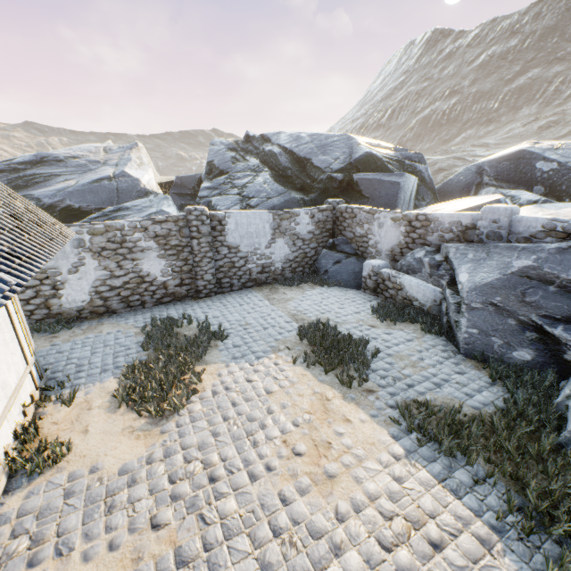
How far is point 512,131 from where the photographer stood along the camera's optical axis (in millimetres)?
51312

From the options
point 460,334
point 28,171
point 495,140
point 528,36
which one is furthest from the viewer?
point 528,36

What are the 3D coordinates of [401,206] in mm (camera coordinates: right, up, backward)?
(5479, 3744, -13539)

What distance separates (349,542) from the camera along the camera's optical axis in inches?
128

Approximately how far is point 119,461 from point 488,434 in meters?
5.80

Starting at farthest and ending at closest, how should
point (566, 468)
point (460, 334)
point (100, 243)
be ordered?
point (100, 243), point (460, 334), point (566, 468)

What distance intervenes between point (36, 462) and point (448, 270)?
952cm

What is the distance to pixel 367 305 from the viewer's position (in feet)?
31.5

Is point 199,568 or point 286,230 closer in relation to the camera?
point 199,568

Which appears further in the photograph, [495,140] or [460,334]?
[495,140]

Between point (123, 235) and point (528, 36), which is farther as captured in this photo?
point (528, 36)

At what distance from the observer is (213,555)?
318 centimetres

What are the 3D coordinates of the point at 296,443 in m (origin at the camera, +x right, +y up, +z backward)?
(0.18, -2.51, -4.52)

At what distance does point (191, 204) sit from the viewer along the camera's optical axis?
20.6 meters

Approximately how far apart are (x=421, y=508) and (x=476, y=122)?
80.2m

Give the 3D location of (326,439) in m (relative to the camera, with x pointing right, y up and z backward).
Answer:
(0.65, -2.47, -4.59)

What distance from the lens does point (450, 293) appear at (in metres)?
7.55

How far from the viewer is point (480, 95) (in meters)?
64.3

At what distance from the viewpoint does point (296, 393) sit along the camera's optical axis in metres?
5.63

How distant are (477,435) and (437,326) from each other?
3.48m

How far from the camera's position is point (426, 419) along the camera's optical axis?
4.91 m

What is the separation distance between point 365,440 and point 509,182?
16.4m

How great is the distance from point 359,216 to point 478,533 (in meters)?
9.83
